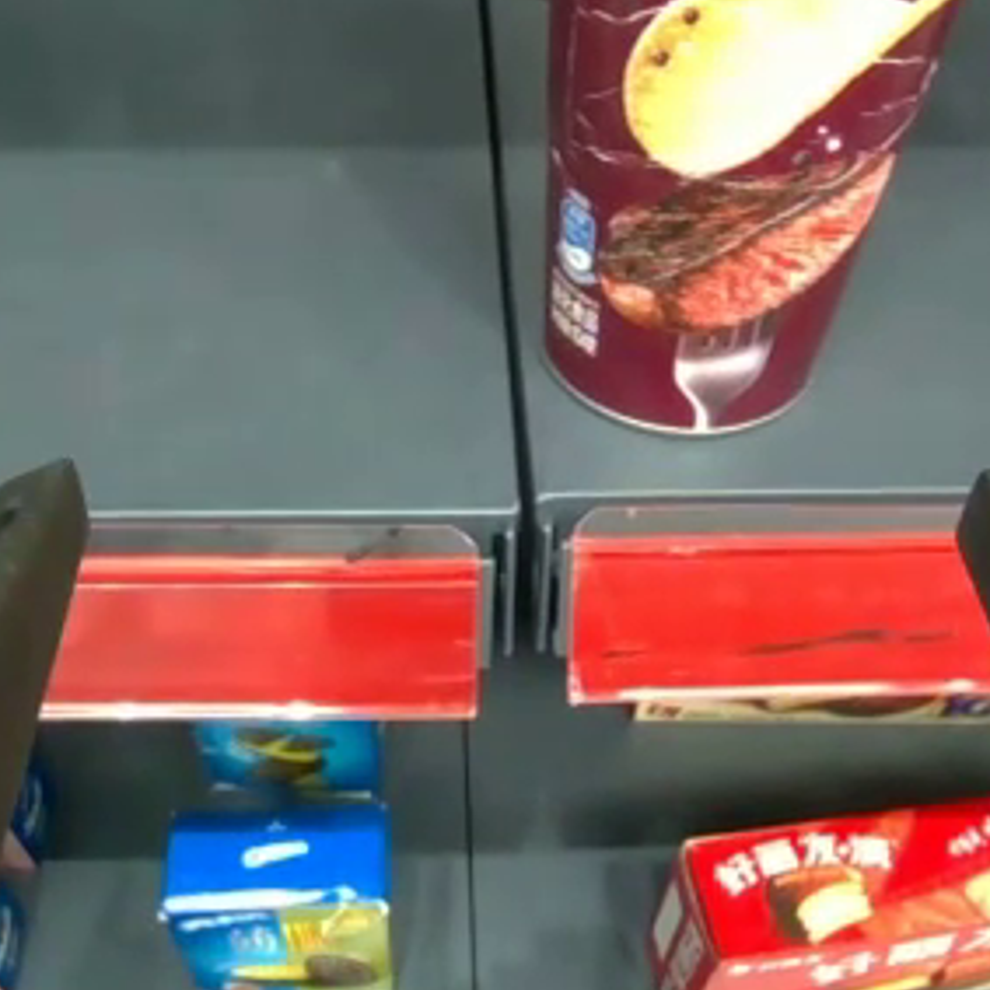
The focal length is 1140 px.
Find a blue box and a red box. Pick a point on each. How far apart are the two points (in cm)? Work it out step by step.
Blue box: pixel (271, 904), depth ~ 45.2 cm
Red box: pixel (830, 918), depth ~ 47.0 cm
Offset across the image ~ 22.8 cm
Depth offset = 47.0 - 45.2 = 1.8 cm
Total distance = sqrt(offset across the image**2 + depth offset**2) = sqrt(22.8**2 + 1.8**2) = 22.9 cm
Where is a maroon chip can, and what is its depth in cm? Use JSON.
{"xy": [746, 19], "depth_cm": 18.3}
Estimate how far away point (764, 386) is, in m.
0.243
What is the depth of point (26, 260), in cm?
29.5
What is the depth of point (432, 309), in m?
0.279
